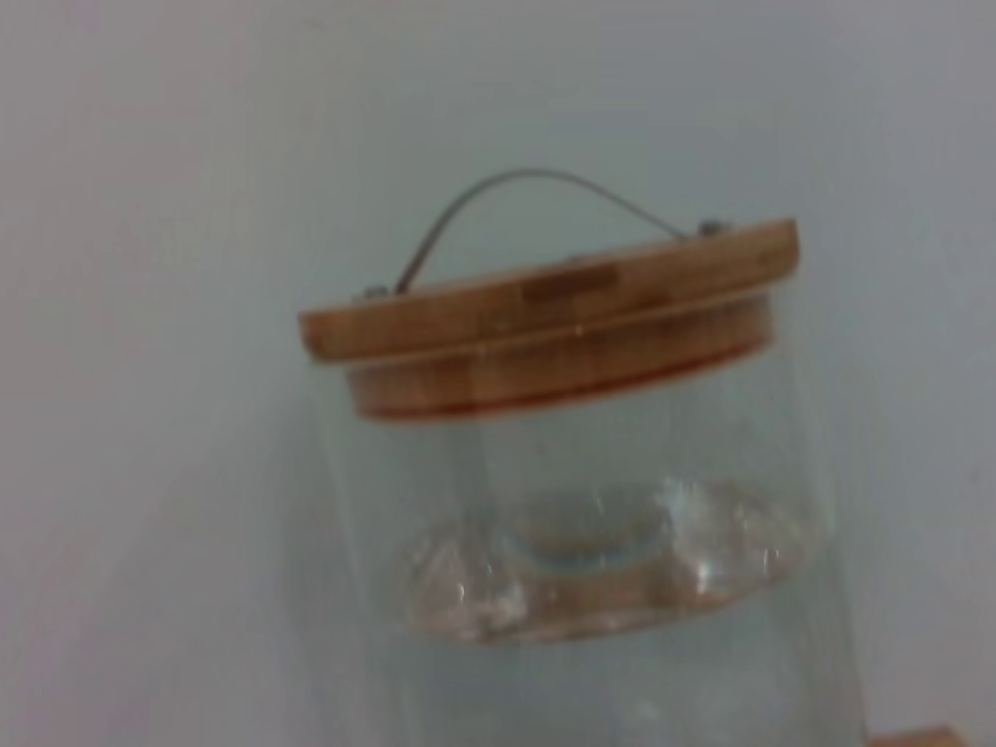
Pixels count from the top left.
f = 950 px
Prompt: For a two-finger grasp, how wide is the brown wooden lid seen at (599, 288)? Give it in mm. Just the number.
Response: 15

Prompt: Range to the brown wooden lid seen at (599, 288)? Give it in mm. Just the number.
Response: 221

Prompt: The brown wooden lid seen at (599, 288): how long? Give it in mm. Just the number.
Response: 136

